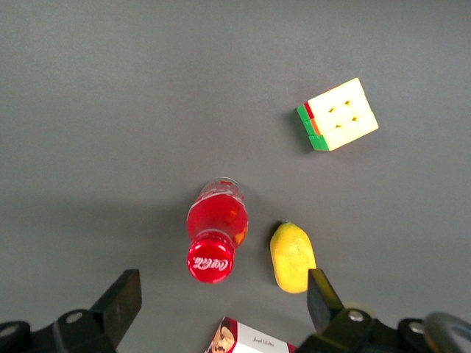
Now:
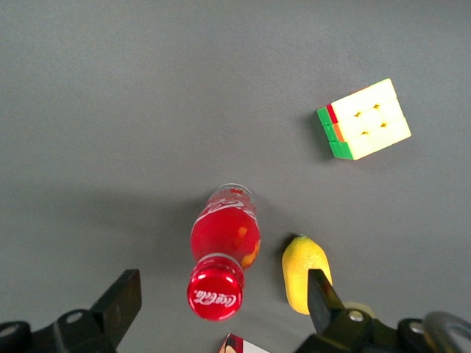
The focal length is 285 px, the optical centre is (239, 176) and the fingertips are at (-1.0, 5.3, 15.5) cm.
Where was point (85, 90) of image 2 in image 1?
[82, 95]
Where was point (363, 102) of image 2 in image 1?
[336, 99]
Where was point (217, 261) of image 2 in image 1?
[211, 234]
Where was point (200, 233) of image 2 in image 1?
[195, 216]
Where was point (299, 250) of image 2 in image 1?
[284, 234]
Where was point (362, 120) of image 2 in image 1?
[335, 115]
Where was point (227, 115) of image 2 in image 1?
[216, 115]
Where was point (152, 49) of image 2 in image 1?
[144, 56]
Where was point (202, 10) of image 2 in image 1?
[189, 19]
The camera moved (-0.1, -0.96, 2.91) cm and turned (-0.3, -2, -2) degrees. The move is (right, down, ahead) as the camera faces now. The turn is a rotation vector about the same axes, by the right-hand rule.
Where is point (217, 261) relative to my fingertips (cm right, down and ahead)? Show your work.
Same point in image 1: (211, 234)
Lens distortion: small
Corrected for the turn = (211, 234) rotated by (0.3, 2, 2) degrees = (219, 231)
Disparity in y = 231 - 261 = -30 px
Pixels from centre = 231 - 176 = 55 px
Depth = (focal length * move down - pixels from centre * move ahead) / disparity = (285 * (-0.96) - 55 * 2.91) / (-30) = (-273.6 - 160.05) / (-30) = -433.65 / (-30) = 14.5 cm
Right of the camera = (x - centre x) * depth / focal length = (217 - 239) * 14.5 / 285 = -1.1 cm
Down from the camera = (y - centre y) * depth / focal length = (261 - 176) * 14.5 / 285 = 4.3 cm
From the fingertips = (right, down, depth) - fingertips = (-1.1, 4.3, 14.5) - (-1.0, 5.3, 15.5) = (-0.1, -1.0, -1.0) cm
If I closed now, would that point be between the fingertips? maybe
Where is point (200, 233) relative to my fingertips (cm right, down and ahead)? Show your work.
Same point in image 1: (195, 216)
Lens distortion: small
Corrected for the turn = (195, 216) rotated by (0.3, 2, 2) degrees = (204, 213)
Disparity in y = 213 - 233 = -20 px
Pixels from centre = 213 - 176 = 37 px
Depth = (focal length * move down - pixels from centre * move ahead) / disparity = (285 * (-0.96) - 37 * 2.91) / (-20) = (-273.6 - 107.67) / (-20) = -381.27 / (-20) = 19.1 cm
Right of the camera = (x - centre x) * depth / focal length = (200 - 239) * 19.1 / 285 = -2.6 cm
Down from the camera = (y - centre y) * depth / focal length = (233 - 176) * 19.1 / 285 = 3.8 cm
From the fingertips = (right, down, depth) - fingertips = (-2.6, 3.8, 19.1) - (-1.0, 5.3, 15.5) = (-1.6, -1.5, 3.6) cm
If I closed now, would that point be between the fingertips? no
